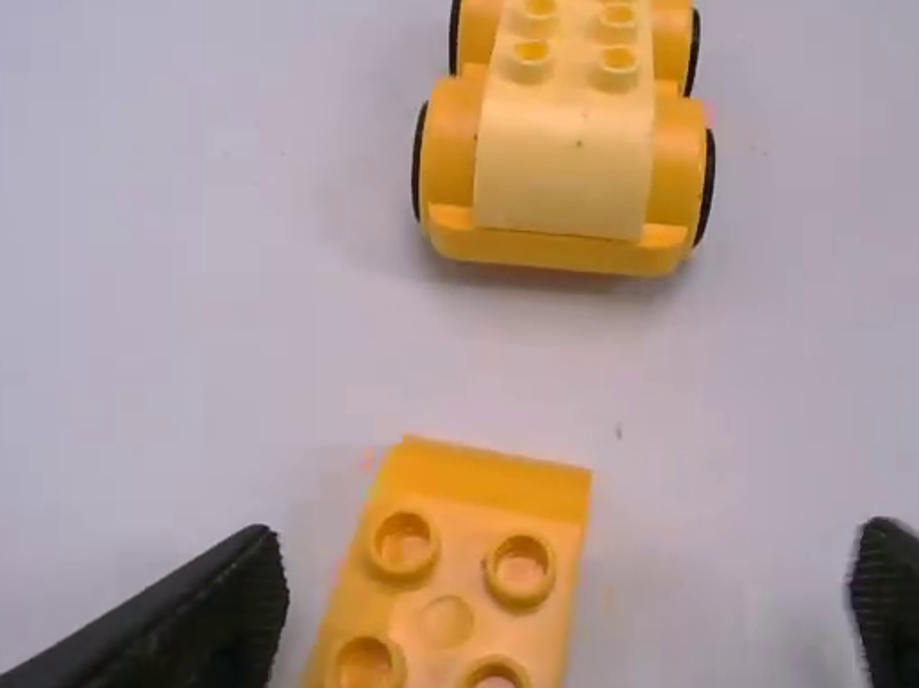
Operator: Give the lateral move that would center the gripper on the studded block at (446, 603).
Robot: 1.6 centimeters left.
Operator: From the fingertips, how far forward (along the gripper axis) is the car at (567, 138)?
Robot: 5.7 centimeters.
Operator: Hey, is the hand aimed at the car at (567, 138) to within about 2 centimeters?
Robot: No.
